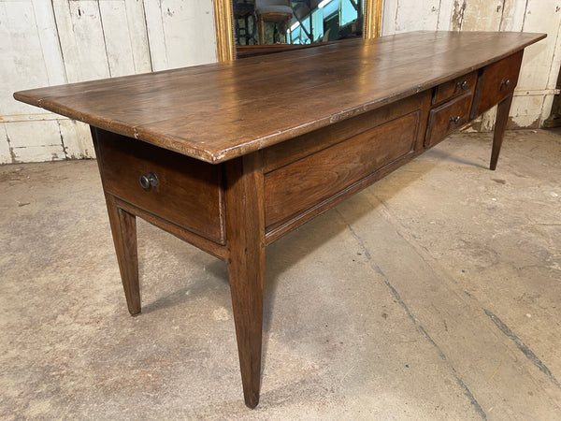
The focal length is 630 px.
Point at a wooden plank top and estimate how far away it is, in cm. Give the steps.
Pixel: (272, 92)
Opposite edges: (18, 99), (545, 36)
Apparent size = √((545 - 18)² + (99 - 36)²) = 531 px
Real size ≈ 224.8 cm
Distance = focal length · real size / apparent size = 630 · 224.8 / 531 = 266.7 cm
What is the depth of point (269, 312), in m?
3.26
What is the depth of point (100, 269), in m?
3.67
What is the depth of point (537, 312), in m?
3.23
